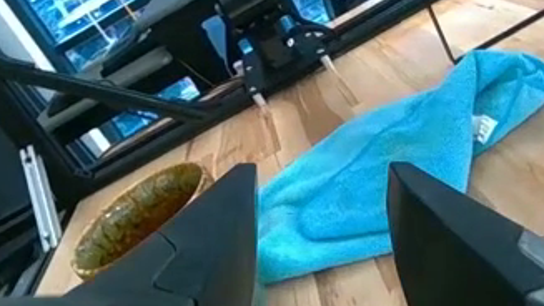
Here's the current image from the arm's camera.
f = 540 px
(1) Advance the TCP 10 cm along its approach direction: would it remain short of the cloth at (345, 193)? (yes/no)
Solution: yes
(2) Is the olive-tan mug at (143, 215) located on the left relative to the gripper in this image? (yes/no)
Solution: yes
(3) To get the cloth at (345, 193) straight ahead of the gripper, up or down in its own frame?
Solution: down
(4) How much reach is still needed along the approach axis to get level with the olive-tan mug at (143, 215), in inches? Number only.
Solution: 10
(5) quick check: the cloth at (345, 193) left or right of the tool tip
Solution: right
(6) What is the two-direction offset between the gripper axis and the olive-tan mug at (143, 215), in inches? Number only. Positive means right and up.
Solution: (-4, -7)
